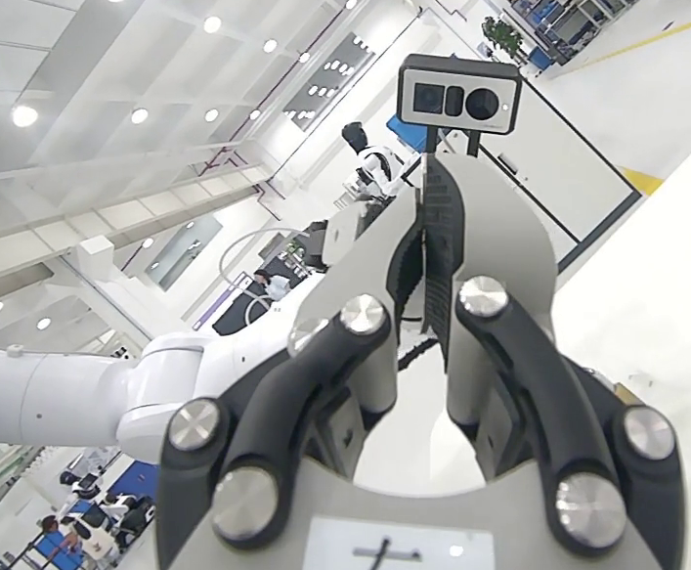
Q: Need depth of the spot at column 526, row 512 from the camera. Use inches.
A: 2.5
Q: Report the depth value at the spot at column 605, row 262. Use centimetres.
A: 49.6
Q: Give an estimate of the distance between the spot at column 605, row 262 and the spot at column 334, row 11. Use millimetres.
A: 6319
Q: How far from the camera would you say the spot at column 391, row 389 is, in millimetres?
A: 96
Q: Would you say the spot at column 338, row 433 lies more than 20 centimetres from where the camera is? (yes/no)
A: no
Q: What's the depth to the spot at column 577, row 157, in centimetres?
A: 184.7
